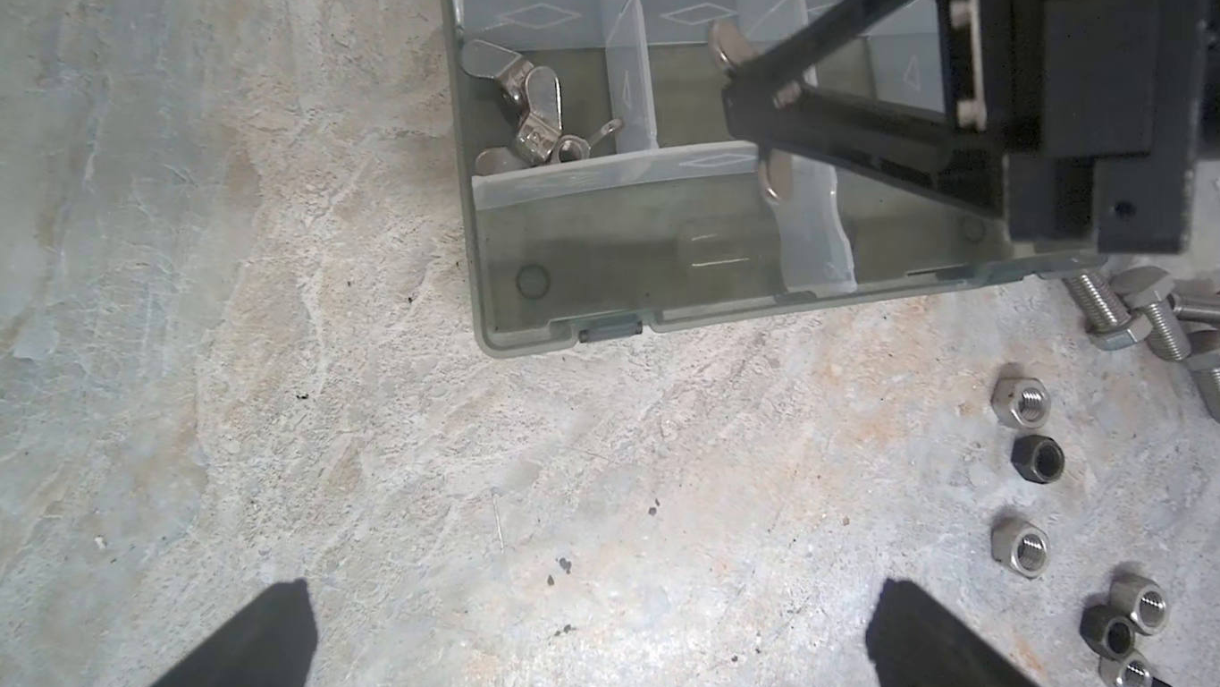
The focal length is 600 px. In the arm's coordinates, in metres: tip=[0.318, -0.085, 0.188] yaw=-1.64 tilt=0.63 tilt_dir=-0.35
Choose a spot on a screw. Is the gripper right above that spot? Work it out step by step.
Screw: pixel (1208, 361)
Going straight down, the gripper lands at: (508, 444)
Error right in the picture ≈ 0.387 m
Error up in the picture ≈ 0.033 m
Picture right, in the arm's axes = (cos(yaw), sin(yaw)) = (cos(-1.64), sin(-1.64)) = (-0.069, -0.998)
Picture up, in the arm's axes = (-sin(yaw), cos(yaw)) = (0.998, -0.069)
Move = error right * picture right + error up * picture up = 0.387 * (-0.069, -0.998) + 0.033 * (0.998, -0.069) = (0.006, -0.389) m
New position = tip + move = (0.318, -0.085) + (0.006, -0.389) = (0.324, -0.474) m
Length of the move = sqrt(0.006^2 + (-0.389)^2) = 0.389 m
Lined up (within 0.02 m)? 0.389 >= 0.02, so no
